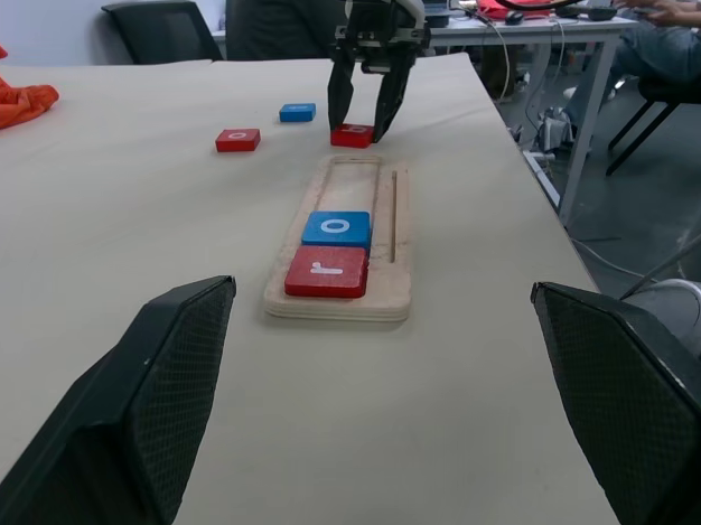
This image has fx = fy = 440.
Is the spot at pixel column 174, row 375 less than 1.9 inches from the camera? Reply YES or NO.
NO

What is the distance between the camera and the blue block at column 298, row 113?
16.0 inches

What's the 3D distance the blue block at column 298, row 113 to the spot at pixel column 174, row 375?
14.7 inches

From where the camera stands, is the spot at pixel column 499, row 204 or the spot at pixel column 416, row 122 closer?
the spot at pixel column 499, row 204

